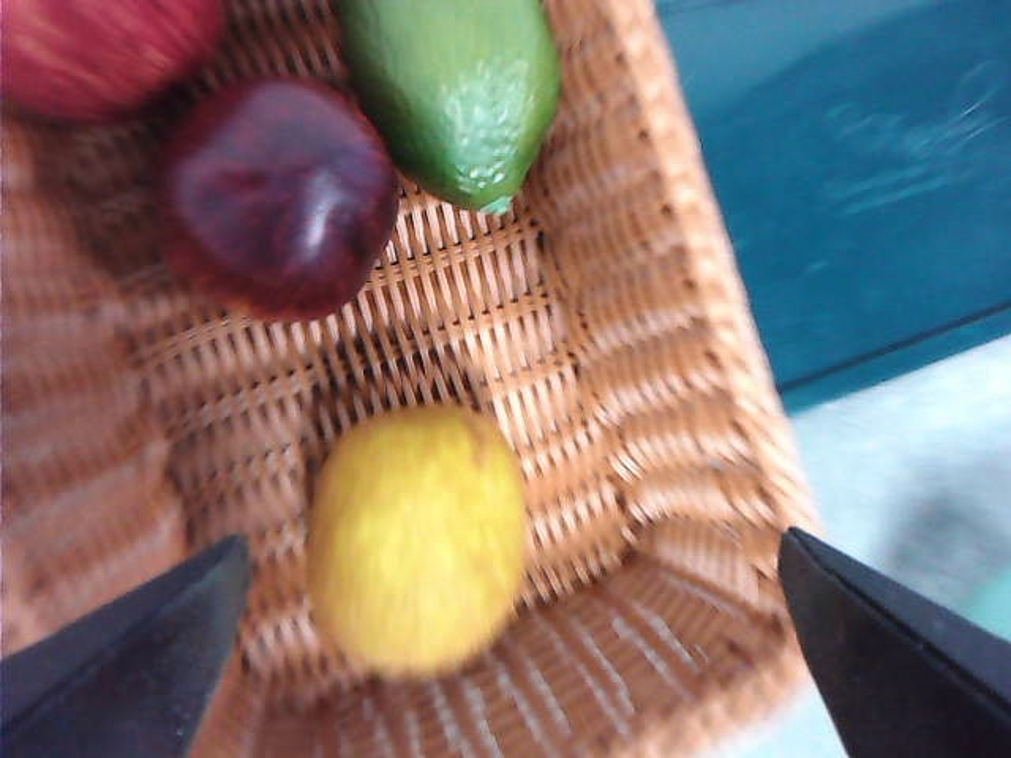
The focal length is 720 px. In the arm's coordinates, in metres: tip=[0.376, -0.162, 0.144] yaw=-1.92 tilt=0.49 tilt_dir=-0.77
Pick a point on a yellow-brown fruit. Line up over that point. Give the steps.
Yellow-brown fruit: pixel (416, 537)
Where the gripper would land: (471, 518)
Offset right in the image ≈ -0.014 m
Offset up in the image ≈ -0.004 m
Image right, in the arm's axes = (cos(yaw), sin(yaw)) = (cos(-1.92), sin(-1.92)) = (-0.342, -0.940)
Image up, in the arm's axes = (-sin(yaw), cos(yaw)) = (0.940, -0.342)
Move = offset right * image right + offset up * image up = -0.014 * (-0.342, -0.940) + (-0.004) * (0.940, -0.342) = (0.001, 0.015) m
Target = tip + move = (0.376, -0.162) + (0.001, 0.015) = (0.377, -0.147) m
Distance to move = sqrt(0.001^2 + 0.015^2) = 0.015 m
Already lined up (within 0.02 m)? 0.015 < 0.02, so yes
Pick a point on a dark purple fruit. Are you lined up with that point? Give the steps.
Dark purple fruit: pixel (281, 193)
Where the gripper would land: (471, 518)
Offset right in the image ≈ -0.046 m
Offset up in the image ≈ 0.076 m
Image right, in the arm's axes = (cos(yaw), sin(yaw)) = (cos(-1.92), sin(-1.92)) = (-0.342, -0.940)
Image up, in the arm's axes = (-sin(yaw), cos(yaw)) = (0.940, -0.342)
Move = offset right * image right + offset up * image up = -0.046 * (-0.342, -0.940) + 0.076 * (0.940, -0.342) = (0.087, 0.017) m
Target = tip + move = (0.376, -0.162) + (0.087, 0.017) = (0.463, -0.145) m
Distance to move = sqrt(0.087^2 + 0.017^2) = 0.089 m
Lined up (within 0.02 m)? 0.089 >= 0.02, so no
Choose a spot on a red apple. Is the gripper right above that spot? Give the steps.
Red apple: pixel (95, 48)
Where the gripper would land: (471, 518)
Offset right in the image ≈ -0.086 m
Offset up in the image ≈ 0.108 m
Image right, in the arm's axes = (cos(yaw), sin(yaw)) = (cos(-1.92), sin(-1.92)) = (-0.342, -0.940)
Image up, in the arm's axes = (-sin(yaw), cos(yaw)) = (0.940, -0.342)
Move = offset right * image right + offset up * image up = -0.086 * (-0.342, -0.940) + 0.108 * (0.940, -0.342) = (0.131, 0.044) m
Target = tip + move = (0.376, -0.162) + (0.131, 0.044) = (0.507, -0.118) m
Distance to move = sqrt(0.131^2 + 0.044^2) = 0.138 m
Lined up (within 0.02 m)? 0.138 >= 0.02, so no
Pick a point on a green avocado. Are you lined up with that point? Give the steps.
Green avocado: pixel (455, 87)
Where the gripper would land: (471, 518)
Offset right in the image ≈ -0.005 m
Offset up in the image ≈ 0.109 m
Image right, in the arm's axes = (cos(yaw), sin(yaw)) = (cos(-1.92), sin(-1.92)) = (-0.342, -0.940)
Image up, in the arm's axes = (-sin(yaw), cos(yaw)) = (0.940, -0.342)
Move = offset right * image right + offset up * image up = -0.005 * (-0.342, -0.940) + 0.109 * (0.940, -0.342) = (0.104, -0.033) m
Target = tip + move = (0.376, -0.162) + (0.104, -0.033) = (0.480, -0.195) m
Distance to move = sqrt(0.104^2 + (-0.033)^2) = 0.109 m
Lined up (within 0.02 m)? 0.109 >= 0.02, so no
